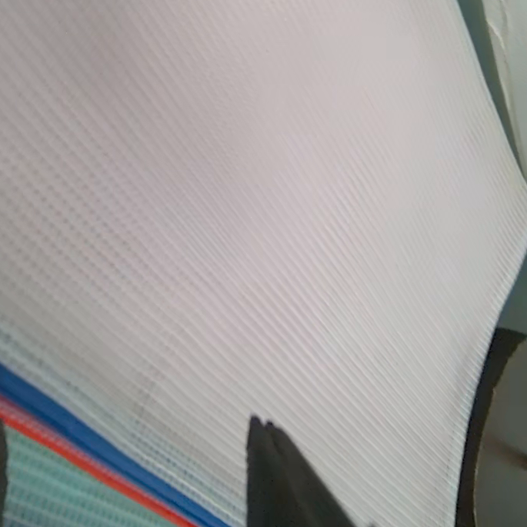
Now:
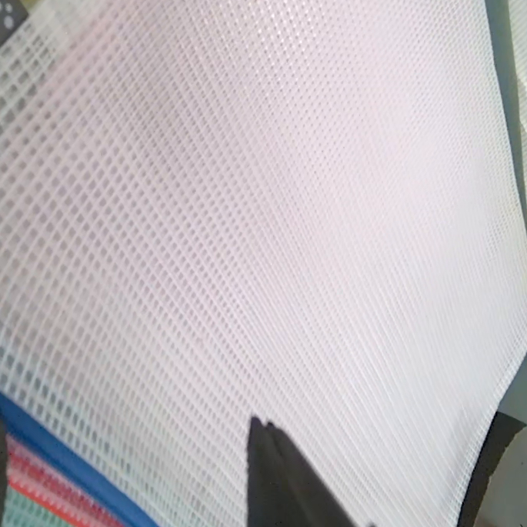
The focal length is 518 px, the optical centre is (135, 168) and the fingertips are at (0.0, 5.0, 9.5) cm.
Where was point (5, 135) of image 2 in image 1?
out of view
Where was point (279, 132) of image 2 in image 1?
[190, 22]
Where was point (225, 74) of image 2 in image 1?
out of view
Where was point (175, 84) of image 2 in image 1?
out of view
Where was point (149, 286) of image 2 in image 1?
[57, 175]
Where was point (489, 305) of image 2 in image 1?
[472, 213]
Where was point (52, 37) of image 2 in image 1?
out of view
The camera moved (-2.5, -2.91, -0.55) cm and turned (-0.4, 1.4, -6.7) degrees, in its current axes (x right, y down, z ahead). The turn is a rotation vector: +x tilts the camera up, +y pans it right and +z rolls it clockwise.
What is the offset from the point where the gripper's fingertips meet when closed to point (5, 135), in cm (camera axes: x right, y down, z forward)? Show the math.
In image 1: out of view, so can't triangulate
Depth by eye ≈ 10.3 cm
Right of the camera = (x − centre x) × depth / focal length = (5 − 135) × 10.3 / 518 = -2.6 cm
Down from the camera = (y − centre y) × depth / focal length = (135 − 168) × 10.3 / 518 = -0.7 cm
Offset = (right, down, depth) − fingertips = (-2.6, -0.7, 10.3) − (0.0, 5.0, 9.5) = (-2.6, -5.7, 0.8) cm
Is that point where the fingertips would close? no
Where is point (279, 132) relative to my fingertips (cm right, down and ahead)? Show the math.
In image 1: (190, 22)
Lens distortion: small
Without the rotation = (190, 22) rotated by (0.4, -1.4, 6.7) degrees = (194, 25)
Disparity in y = 25 − 132 = -107 px
Pixels from centre = 25 − 168 = -143 px
Depth = (focal length × move down − pixels from centre × move ahead) / disparity = (518 × (-2.91) − (-143) × (-0.55)) / (-107) = (-1507.38 − 78.65) / (-107) = -1586.03 / (-107) = 14.8 cm
Right of the camera = (x − centre x) × depth / focal length = (279 − 135) × 14.8 / 518 = 4.1 cm
Down from the camera = (y − centre y) × depth / focal length = (132 − 168) × 14.8 / 518 = -1.0 cm
Offset = (right, down, depth) − fingertips = (4.1, -1.0, 14.8) − (0.0, 5.0, 9.5) = (4.1, -6.0, 5.3) cm
Is that point where the fingertips would close? no
